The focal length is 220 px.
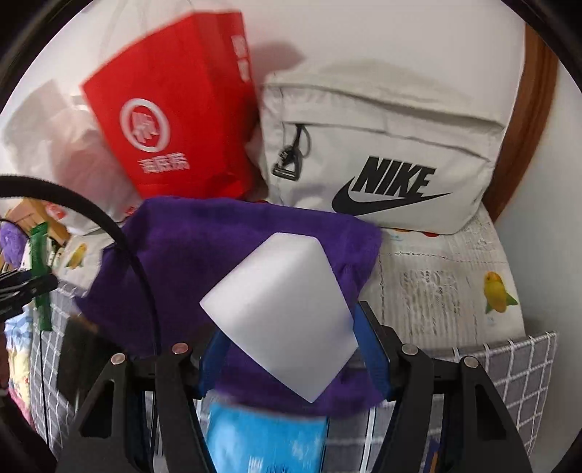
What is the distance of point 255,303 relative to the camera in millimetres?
81

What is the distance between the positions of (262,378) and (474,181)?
323 mm

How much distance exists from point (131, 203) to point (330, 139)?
1.239 feet

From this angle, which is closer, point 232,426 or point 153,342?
point 232,426

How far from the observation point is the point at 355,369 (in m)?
0.159

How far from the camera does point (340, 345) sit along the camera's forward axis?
10.7 cm

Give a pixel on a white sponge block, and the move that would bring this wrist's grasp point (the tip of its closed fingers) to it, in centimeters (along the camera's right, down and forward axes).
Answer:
[284,313], offset (-0.6, -1.0, -4.1)

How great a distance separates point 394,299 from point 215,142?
0.270m

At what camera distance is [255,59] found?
0.249 m

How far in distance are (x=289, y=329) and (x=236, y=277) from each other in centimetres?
3.1

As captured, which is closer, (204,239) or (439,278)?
(439,278)

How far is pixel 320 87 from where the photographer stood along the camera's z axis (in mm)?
188

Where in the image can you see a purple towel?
(204, 255)

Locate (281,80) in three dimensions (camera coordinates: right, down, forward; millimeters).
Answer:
(-15, -180, 193)

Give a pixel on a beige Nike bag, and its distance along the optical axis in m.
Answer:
(382, 153), 0.206 m

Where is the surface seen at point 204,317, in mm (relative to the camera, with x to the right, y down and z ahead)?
(-99, 76, 220)

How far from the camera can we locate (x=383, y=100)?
0.185m

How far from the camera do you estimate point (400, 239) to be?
0.885 ft

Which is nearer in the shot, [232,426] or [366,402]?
[232,426]

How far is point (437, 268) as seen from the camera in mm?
240

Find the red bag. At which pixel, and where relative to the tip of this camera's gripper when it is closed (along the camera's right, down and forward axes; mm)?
(175, 124), offset (-144, -182, 78)
